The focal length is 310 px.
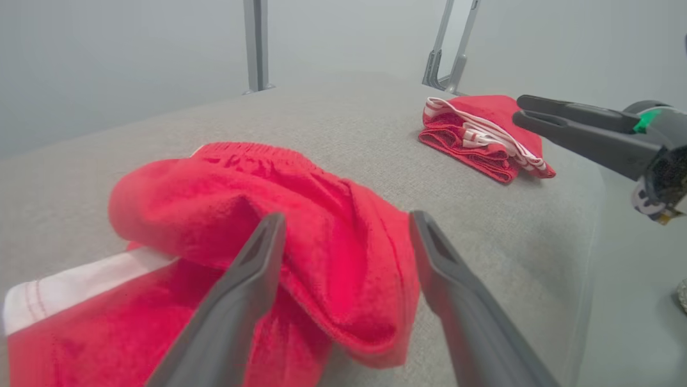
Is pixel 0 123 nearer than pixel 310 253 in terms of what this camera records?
No

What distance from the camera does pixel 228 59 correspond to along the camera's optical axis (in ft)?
2.382

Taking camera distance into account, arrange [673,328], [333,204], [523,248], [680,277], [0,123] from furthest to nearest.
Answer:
[680,277]
[673,328]
[0,123]
[523,248]
[333,204]

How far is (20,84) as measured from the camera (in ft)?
1.566

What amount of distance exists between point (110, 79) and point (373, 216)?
645 mm

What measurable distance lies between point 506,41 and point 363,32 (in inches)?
24.15

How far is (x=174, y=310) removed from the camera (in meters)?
0.161

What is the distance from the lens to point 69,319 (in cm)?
14.7

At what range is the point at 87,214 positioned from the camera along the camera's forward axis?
226 mm

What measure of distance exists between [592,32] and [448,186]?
1.136m

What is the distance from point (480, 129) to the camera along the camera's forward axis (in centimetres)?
36.7

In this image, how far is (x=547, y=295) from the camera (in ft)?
0.788

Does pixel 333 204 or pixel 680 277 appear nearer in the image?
pixel 333 204

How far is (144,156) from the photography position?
0.966 ft

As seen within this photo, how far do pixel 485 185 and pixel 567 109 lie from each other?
119 mm

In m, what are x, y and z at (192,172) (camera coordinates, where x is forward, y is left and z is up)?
(0.148, 0.070, 0.010)

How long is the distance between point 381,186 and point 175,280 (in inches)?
7.40

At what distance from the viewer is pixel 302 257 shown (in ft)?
0.396

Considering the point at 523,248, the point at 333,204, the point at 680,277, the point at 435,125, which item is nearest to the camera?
the point at 333,204

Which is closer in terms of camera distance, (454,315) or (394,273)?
(454,315)

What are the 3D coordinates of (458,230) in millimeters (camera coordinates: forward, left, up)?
(268, -99, -33)

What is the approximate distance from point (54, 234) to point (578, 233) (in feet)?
1.453

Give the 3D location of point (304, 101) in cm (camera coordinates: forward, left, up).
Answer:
(44.5, 5.4, 12.8)
